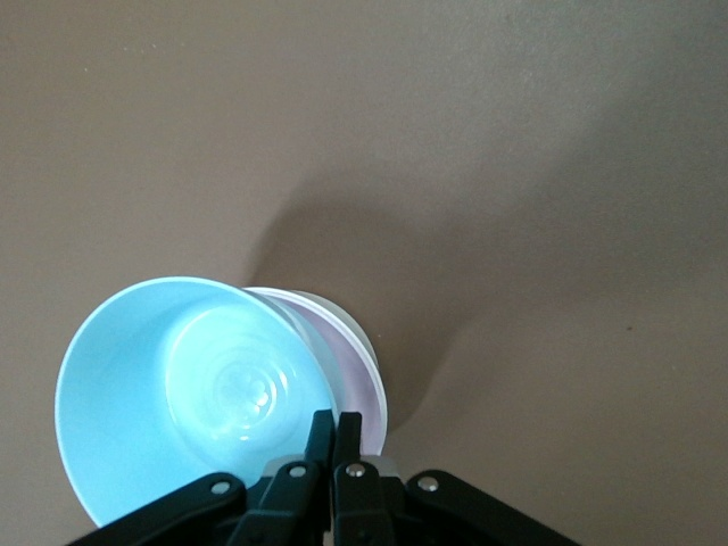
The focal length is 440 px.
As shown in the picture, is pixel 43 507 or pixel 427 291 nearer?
pixel 427 291

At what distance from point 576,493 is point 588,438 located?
0.107ft

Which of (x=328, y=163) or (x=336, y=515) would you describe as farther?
(x=328, y=163)

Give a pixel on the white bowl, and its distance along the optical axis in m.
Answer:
(347, 323), 0.233 m

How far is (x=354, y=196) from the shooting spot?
0.757 ft

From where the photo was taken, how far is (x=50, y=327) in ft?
0.928

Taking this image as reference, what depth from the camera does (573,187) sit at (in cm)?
20.8

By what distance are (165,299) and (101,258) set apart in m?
0.132

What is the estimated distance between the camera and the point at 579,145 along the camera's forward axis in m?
0.204

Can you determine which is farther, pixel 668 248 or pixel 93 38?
pixel 93 38

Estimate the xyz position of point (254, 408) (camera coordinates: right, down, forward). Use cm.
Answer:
(-5.1, 6.0, 19.7)

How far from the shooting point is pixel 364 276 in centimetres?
23.7

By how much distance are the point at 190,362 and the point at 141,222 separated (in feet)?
0.355

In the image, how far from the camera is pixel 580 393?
0.225 m

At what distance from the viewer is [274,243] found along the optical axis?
0.244 metres

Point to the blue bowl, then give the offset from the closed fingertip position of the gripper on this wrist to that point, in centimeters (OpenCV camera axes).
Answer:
(193, 388), offset (-6.7, -0.9, 3.2)

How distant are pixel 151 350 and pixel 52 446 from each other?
0.609 feet

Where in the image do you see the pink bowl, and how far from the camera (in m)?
[362, 381], 0.234 m

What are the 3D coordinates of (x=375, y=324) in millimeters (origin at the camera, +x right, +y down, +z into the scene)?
(5, 27, 240)

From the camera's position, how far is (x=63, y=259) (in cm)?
27.3
